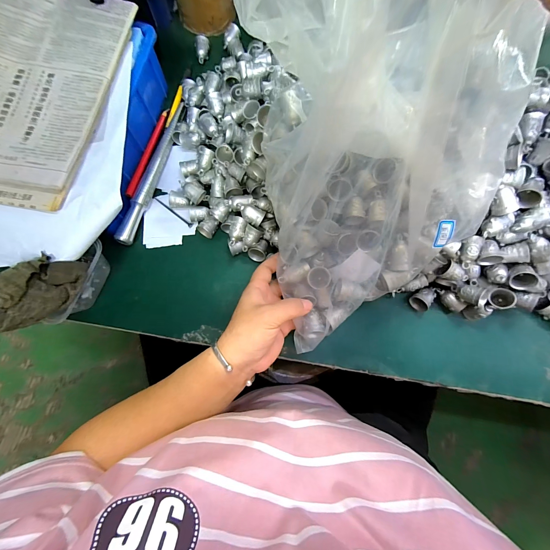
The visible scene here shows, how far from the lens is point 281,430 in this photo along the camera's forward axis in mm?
234

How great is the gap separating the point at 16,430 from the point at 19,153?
1.28 metres

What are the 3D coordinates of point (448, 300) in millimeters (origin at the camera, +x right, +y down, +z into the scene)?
(224, 34, 345)

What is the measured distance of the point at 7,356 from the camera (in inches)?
41.15

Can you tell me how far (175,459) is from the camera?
0.628 feet

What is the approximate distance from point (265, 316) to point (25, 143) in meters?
0.33

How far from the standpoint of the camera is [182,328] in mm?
350

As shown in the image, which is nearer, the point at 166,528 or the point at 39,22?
the point at 166,528

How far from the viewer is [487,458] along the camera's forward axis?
2.984ft

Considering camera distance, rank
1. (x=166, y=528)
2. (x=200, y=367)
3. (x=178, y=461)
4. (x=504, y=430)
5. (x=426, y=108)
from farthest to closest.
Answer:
(x=504, y=430), (x=200, y=367), (x=178, y=461), (x=426, y=108), (x=166, y=528)

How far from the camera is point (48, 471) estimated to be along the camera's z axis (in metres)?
0.20

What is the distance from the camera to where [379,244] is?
0.29 meters

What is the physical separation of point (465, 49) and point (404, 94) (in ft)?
0.11

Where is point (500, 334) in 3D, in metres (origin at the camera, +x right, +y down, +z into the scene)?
(0.295, 0.078, 0.350)

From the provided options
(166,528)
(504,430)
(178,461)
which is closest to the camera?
(166,528)

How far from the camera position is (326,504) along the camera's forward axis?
0.19 metres

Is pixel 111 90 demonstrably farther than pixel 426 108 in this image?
Yes

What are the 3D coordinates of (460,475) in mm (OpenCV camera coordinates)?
(623, 680, 890)

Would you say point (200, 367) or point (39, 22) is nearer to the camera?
point (200, 367)

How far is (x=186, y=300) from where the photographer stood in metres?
0.36

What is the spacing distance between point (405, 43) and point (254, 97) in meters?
0.26

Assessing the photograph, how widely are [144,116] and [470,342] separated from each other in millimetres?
545
